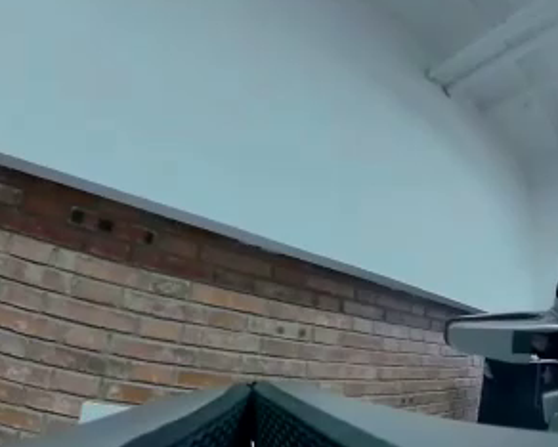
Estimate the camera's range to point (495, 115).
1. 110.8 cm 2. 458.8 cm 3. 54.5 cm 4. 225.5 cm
4

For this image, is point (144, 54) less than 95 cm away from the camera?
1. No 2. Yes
2

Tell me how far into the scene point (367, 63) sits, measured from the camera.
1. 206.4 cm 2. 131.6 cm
2

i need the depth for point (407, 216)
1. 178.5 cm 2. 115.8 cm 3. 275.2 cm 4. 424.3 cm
2

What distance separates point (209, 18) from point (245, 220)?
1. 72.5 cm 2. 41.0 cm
1

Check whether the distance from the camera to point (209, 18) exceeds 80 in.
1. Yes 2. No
2

